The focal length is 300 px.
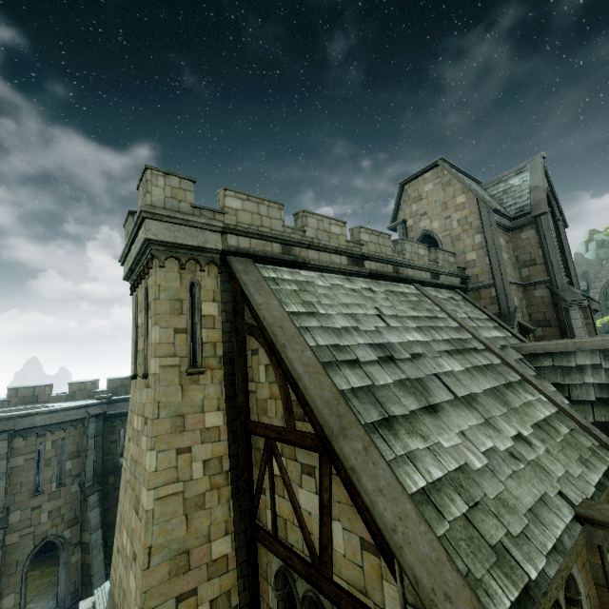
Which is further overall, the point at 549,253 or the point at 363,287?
the point at 549,253

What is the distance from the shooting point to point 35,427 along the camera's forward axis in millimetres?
16141

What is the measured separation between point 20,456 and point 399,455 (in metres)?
19.9

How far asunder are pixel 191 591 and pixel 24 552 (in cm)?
1532

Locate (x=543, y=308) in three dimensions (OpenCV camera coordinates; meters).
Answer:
(13.70, 0.25, 17.44)

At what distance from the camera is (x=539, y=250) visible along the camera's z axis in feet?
58.2

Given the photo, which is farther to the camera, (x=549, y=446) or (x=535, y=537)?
(x=549, y=446)

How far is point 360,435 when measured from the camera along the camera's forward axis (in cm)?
545

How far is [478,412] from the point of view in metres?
7.95

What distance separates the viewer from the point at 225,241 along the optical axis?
29.5ft

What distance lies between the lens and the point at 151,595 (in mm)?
6266

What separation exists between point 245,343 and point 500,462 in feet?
21.6

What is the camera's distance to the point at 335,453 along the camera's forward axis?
16.9 ft

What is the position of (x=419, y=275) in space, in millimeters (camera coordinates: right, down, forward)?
(5651, -1430, 15008)

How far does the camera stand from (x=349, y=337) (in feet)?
27.4

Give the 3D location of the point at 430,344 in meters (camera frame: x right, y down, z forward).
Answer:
(4.19, 1.34, 10.12)

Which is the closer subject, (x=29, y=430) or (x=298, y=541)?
(x=298, y=541)

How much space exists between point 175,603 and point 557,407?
1212 cm

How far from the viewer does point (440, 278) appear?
53.2 feet

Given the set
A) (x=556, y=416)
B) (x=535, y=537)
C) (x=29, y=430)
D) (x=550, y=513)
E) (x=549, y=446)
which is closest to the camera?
(x=535, y=537)

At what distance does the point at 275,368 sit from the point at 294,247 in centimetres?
491

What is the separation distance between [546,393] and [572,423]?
3.56 ft

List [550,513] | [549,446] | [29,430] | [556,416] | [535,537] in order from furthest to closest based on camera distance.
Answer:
[29,430]
[556,416]
[549,446]
[550,513]
[535,537]
